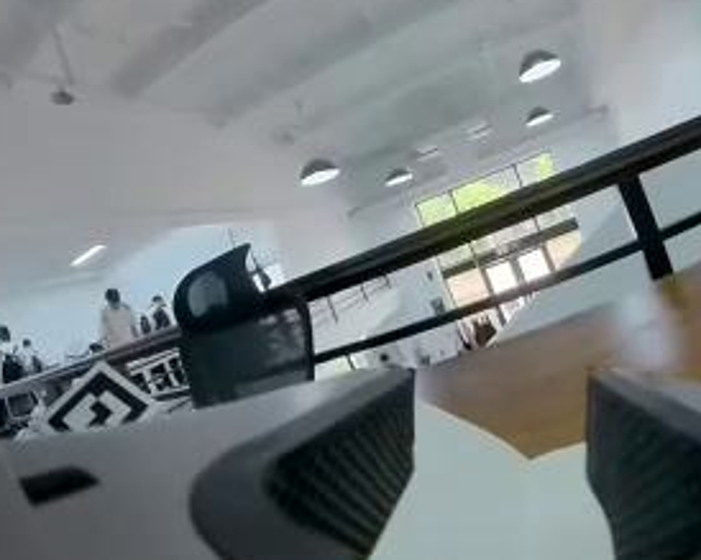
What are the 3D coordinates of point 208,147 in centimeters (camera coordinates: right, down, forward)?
(-201.8, -170.8, 531.0)

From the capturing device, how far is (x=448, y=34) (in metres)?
4.264

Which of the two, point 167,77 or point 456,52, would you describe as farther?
point 456,52

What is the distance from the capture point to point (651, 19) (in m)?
2.439

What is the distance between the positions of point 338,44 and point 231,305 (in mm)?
4234

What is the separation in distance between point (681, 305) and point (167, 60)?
187.68 inches

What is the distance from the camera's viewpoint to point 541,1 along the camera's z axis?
12.181ft

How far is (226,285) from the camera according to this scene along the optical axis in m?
1.088

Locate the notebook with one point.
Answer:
[484,528]

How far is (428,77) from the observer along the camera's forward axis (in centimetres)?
521.5

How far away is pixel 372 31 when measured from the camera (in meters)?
4.038

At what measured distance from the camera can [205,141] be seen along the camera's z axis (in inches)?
207.55

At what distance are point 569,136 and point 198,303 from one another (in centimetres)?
595.3

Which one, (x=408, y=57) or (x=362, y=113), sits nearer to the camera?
(x=408, y=57)

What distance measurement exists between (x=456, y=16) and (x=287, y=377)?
4.671 m

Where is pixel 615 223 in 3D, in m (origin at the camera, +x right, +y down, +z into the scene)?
(1.491, -0.268, 1.842)

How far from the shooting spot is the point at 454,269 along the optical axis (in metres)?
7.192

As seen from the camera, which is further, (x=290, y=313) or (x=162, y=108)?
(x=162, y=108)
